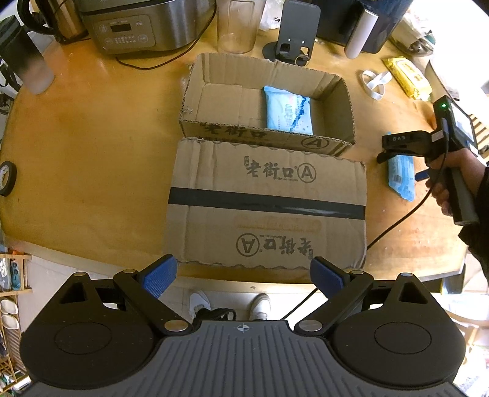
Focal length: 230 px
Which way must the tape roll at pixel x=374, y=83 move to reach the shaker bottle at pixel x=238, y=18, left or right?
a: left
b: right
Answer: a
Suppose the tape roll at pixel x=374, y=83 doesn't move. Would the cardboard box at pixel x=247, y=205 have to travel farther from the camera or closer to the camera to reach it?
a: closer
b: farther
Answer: b
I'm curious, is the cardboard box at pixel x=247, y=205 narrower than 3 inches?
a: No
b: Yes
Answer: a
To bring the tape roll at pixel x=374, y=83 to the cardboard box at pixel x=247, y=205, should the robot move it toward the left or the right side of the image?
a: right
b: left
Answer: b
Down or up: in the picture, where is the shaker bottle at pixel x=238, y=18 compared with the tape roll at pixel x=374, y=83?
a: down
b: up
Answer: b
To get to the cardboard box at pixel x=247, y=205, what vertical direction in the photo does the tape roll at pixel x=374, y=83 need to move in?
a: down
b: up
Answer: a
